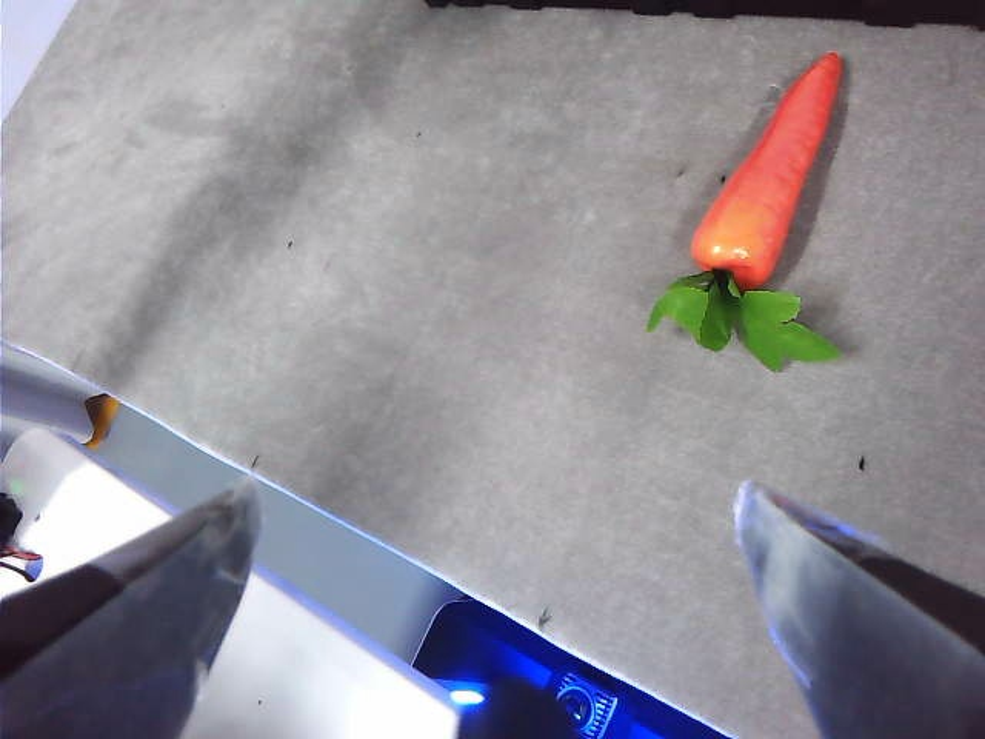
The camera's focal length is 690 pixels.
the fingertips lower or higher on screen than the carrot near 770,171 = lower
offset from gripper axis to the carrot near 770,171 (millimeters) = right 128, then up 39
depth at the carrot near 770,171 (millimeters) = 335
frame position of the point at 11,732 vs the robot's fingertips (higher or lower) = lower
